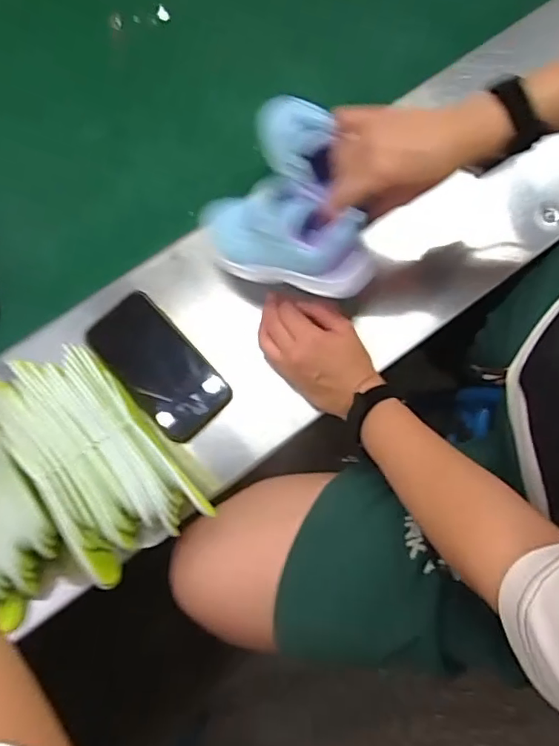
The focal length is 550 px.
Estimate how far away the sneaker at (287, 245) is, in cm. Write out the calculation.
Edges: (201, 223), (373, 259)
Actual size parallel to the image plane ~ 16.2 cm
Apparent size = sqrt((373 - 201)**2 + (259 - 223)**2) = 176 px
Distance from the camera = focal length * actual size / apparent size = 550 * 16.2 / 176 = 50.6 cm
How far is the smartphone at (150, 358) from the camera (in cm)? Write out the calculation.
Edges: (109, 310), (210, 422)
Actual size parallel to the image plane ~ 15.1 cm
Apparent size = sqrt((210 - 109)**2 + (422 - 310)**2) = 151 px
Distance from the camera = focal length * actual size / apparent size = 550 * 15.1 / 151 = 55.0 cm
